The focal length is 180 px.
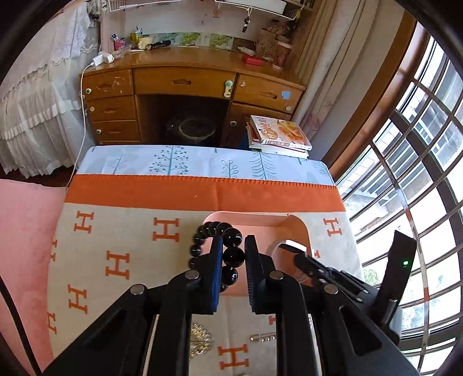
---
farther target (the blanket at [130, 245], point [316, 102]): point [316, 102]
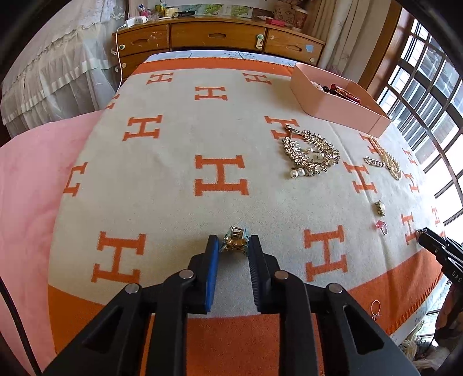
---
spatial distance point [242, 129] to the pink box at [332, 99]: 5.7 inches
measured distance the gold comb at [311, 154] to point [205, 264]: 6.5 inches
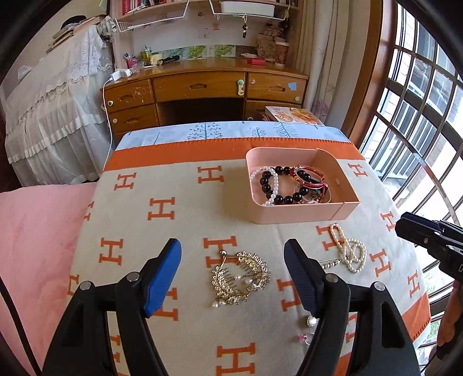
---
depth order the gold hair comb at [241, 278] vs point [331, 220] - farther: point [331, 220]
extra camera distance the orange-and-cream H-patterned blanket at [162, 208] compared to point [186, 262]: 2.1 inches
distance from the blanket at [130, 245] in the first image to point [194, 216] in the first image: 5.0 inches
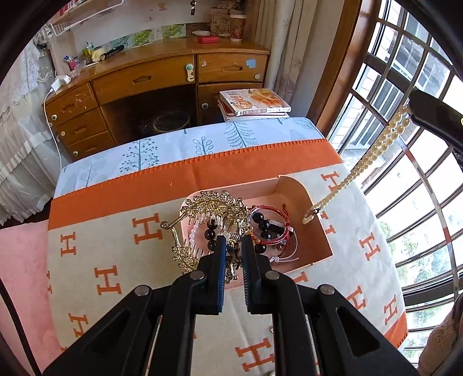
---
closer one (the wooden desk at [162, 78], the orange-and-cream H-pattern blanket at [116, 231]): the orange-and-cream H-pattern blanket
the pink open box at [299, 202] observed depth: 10.0 inches
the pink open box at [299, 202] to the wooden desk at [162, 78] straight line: 30.1 inches
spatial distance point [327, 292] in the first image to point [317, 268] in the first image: 5.7 inches
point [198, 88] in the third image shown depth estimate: 31.4 inches
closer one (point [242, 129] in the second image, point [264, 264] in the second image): point [264, 264] in the second image
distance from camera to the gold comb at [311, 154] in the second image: 7.3 inches
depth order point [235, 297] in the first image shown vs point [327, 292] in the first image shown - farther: point [235, 297] in the first image shown
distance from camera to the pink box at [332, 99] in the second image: 7.6 inches
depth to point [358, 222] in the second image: 5.8 inches
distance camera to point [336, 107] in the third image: 29.9 inches
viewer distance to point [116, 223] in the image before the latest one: 10.0 inches
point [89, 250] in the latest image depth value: 8.4 inches
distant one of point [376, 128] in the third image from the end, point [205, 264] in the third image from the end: point [376, 128] in the third image from the end
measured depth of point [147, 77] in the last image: 23.2 inches
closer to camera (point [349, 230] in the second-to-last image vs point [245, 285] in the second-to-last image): point [245, 285] in the second-to-last image
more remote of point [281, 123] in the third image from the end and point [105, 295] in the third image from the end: point [281, 123] in the third image from the end
